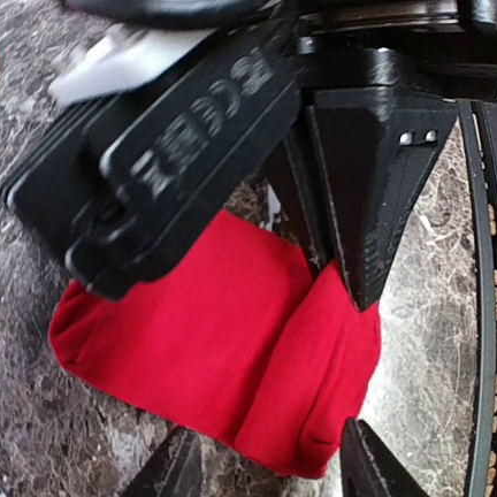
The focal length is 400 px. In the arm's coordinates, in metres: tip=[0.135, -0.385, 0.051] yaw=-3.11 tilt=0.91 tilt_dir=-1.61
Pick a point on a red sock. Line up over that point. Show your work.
Red sock: pixel (252, 353)
Where the gripper would land: (265, 436)
Error right in the picture ≈ -0.002 m
Error up in the picture ≈ 0.029 m
Picture right, in the arm's axes = (cos(yaw), sin(yaw)) = (cos(-3.11), sin(-3.11)) = (-1.000, -0.032)
Picture up, in the arm's axes = (-sin(yaw), cos(yaw)) = (0.032, -1.000)
Move = error right × picture right + error up × picture up = -0.002 × (-1.000, -0.032) + 0.029 × (0.032, -1.000) = (0.003, -0.029) m
Goal = tip + move = (0.135, -0.385) + (0.003, -0.029) = (0.138, -0.414) m
Length of the move = √(0.003² + (-0.029)²) = 0.029 m
Lined up before moving (within 0.02 m)? 0.029 ≥ 0.02, so no
